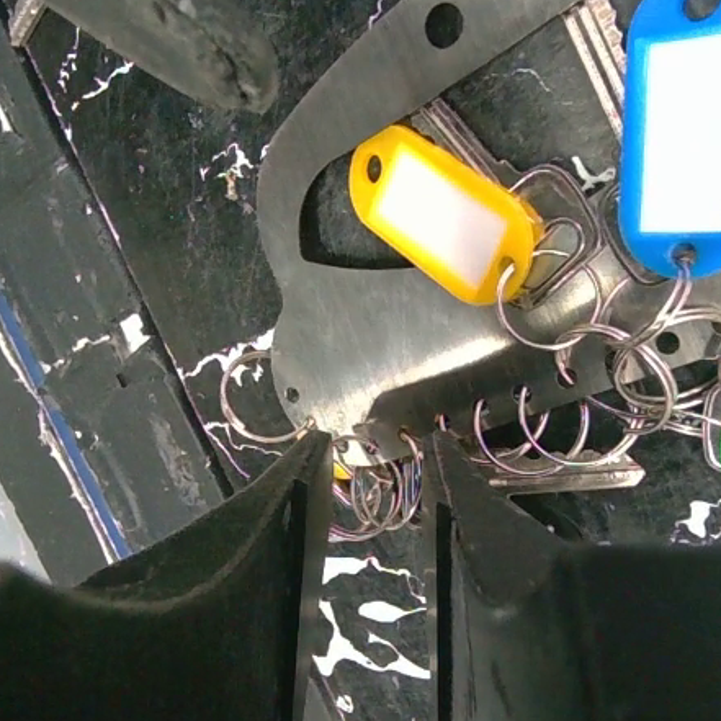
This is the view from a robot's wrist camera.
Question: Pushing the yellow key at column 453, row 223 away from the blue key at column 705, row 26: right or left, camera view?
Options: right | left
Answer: left

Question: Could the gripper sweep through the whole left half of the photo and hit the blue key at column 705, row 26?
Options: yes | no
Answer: no

